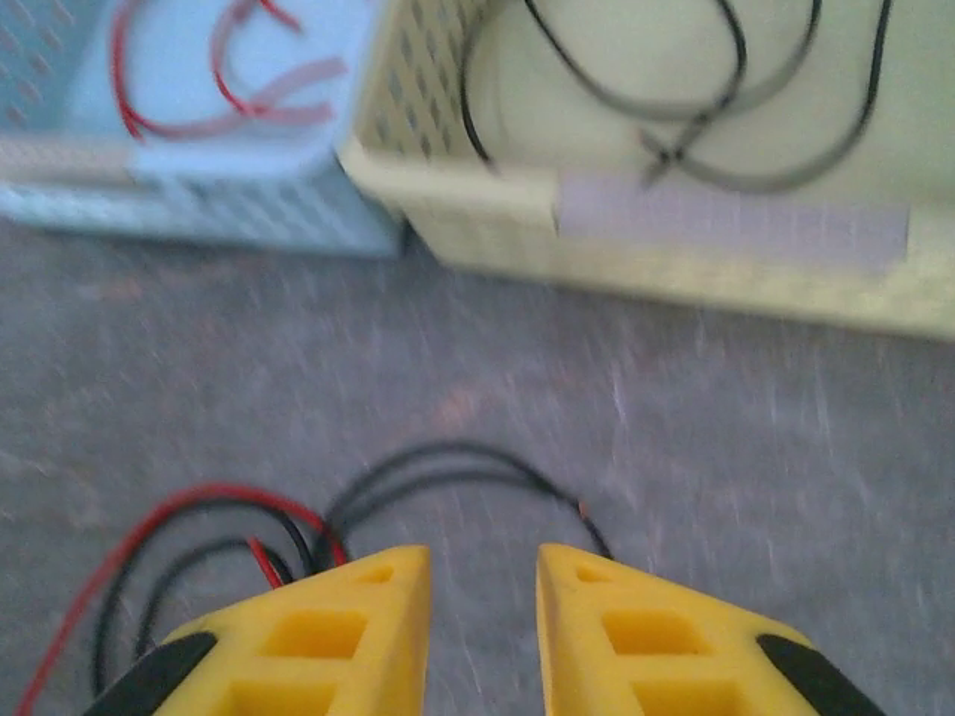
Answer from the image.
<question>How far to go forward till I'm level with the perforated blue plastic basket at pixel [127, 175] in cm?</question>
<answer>10.8</answer>
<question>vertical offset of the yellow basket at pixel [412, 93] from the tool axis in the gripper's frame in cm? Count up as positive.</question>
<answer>6.6</answer>
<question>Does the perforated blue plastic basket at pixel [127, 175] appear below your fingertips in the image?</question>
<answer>no</answer>
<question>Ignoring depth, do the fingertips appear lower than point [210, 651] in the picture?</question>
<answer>no</answer>
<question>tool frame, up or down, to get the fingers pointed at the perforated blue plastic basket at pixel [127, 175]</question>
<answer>up</answer>
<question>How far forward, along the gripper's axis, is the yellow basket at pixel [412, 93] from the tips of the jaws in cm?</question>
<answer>14.2</answer>
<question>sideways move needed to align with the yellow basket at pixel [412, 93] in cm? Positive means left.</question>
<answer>2.4</answer>
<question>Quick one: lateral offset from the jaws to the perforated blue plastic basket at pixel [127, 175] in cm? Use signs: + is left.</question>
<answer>10.5</answer>
